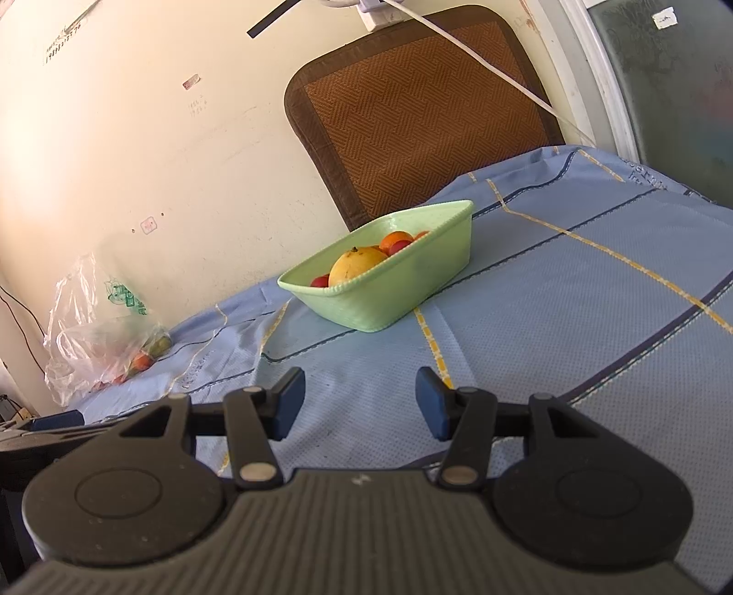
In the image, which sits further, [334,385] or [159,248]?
[159,248]

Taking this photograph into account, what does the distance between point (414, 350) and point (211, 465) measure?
0.169 m

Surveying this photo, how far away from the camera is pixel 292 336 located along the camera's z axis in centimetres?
35.2

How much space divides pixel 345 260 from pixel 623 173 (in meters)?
0.370

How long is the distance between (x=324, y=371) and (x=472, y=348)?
4.49 inches

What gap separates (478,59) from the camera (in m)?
0.332

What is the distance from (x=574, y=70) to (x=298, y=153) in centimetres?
47.2

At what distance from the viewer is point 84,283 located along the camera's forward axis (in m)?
0.522

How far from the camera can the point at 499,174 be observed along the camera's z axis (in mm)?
460

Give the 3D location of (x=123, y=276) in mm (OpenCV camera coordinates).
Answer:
(-468, -35, 568)

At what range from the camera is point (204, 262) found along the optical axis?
1.838 ft

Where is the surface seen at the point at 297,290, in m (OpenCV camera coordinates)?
(-0.053, -0.003, 0.296)

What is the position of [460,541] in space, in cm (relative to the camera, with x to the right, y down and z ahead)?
(1.5, 3.7, 4.0)

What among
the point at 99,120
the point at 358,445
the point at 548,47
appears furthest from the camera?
the point at 99,120

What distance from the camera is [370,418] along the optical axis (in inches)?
7.53

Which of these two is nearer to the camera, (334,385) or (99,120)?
(334,385)

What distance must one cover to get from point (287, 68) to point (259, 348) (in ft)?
1.343

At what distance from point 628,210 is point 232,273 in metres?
0.580

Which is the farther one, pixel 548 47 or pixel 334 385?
pixel 548 47

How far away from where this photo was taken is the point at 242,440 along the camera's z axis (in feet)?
0.222

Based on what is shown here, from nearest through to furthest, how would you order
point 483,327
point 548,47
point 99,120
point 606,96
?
point 483,327, point 606,96, point 548,47, point 99,120

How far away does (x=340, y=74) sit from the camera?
41.2cm

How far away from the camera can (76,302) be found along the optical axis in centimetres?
50.7
